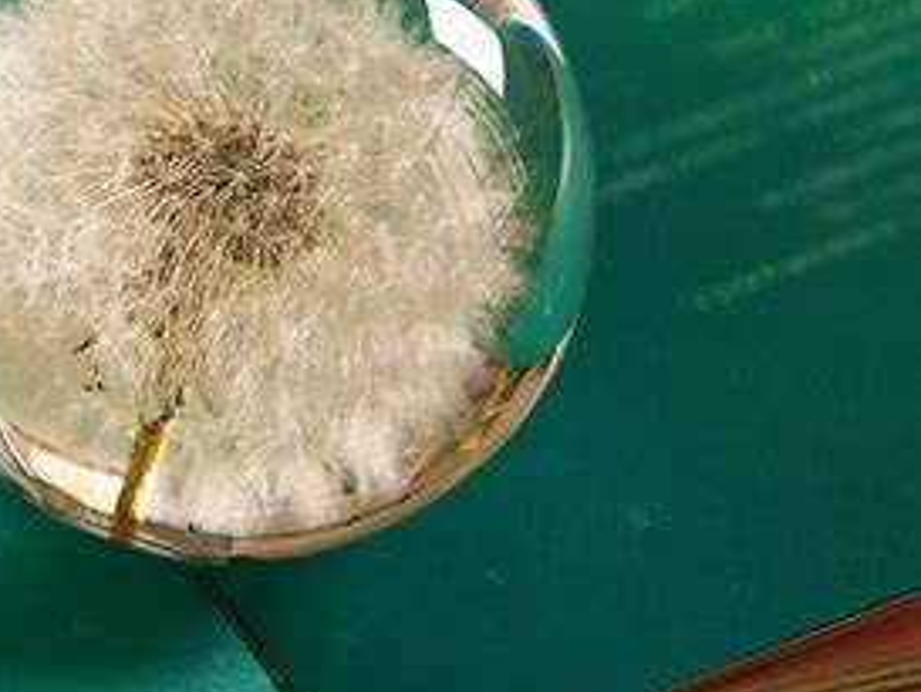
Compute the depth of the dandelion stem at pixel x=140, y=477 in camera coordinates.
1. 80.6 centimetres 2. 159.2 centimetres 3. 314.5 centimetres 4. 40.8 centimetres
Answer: 4
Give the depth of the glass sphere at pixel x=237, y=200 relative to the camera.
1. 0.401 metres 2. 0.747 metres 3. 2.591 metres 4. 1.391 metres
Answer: 1
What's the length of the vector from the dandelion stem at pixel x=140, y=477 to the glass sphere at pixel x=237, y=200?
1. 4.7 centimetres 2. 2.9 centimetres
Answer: 2
